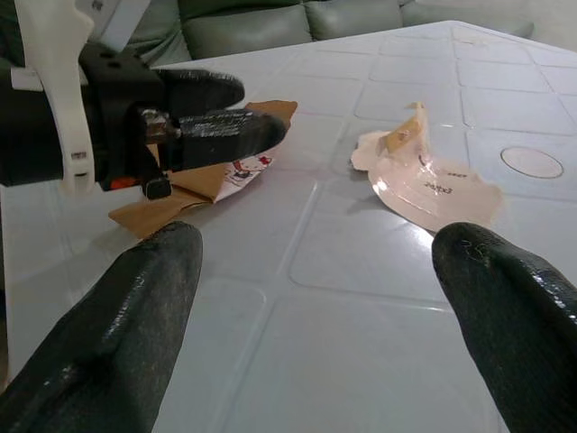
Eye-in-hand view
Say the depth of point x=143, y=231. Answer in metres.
0.217 metres

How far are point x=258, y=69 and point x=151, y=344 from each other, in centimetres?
44.9 centimetres

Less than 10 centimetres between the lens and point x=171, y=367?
Yes

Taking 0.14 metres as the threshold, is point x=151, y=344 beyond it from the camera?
No

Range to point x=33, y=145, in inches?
5.7 inches

